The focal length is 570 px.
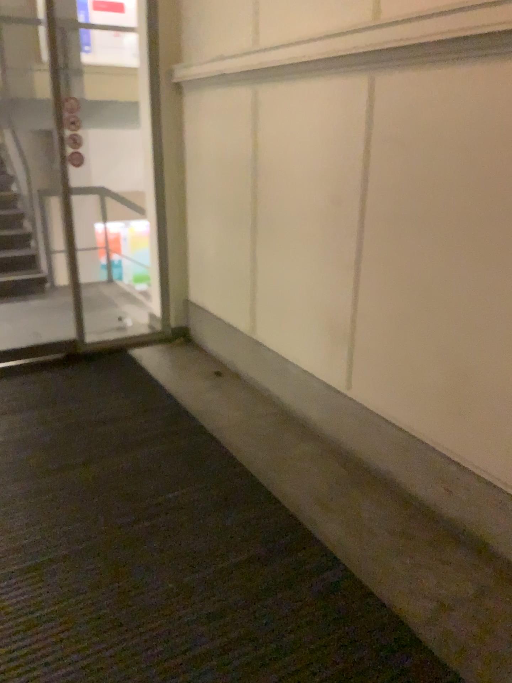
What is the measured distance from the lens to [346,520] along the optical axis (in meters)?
2.27

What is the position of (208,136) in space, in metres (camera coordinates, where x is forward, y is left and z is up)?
(3.53, 0.29, 1.22)

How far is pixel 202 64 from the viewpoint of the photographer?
3346 mm

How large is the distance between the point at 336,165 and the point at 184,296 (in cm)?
206

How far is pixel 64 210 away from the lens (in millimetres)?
3586

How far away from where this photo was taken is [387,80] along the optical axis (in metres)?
2.16

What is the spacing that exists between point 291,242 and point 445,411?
119 centimetres

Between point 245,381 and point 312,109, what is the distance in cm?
164

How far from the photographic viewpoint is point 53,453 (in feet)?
8.95

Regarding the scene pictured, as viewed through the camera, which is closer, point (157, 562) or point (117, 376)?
point (157, 562)

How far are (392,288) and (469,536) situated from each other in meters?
0.99

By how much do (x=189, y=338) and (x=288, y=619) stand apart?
2664 mm

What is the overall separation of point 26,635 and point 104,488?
0.77 m

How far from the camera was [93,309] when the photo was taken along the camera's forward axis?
16.2 ft

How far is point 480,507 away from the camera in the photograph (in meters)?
2.08

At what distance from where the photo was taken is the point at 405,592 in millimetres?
1905

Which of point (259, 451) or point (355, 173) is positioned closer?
point (355, 173)

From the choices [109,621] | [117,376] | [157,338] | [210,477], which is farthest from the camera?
[157,338]

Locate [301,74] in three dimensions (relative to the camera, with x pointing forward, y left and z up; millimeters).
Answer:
(2611, -212, 1183)

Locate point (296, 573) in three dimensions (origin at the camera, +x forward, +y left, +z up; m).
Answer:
(2.00, -0.14, -0.84)

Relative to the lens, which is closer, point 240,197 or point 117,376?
point 240,197

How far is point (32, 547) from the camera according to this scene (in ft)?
6.95

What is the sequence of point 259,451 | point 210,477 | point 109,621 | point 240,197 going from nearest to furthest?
1. point 109,621
2. point 210,477
3. point 259,451
4. point 240,197
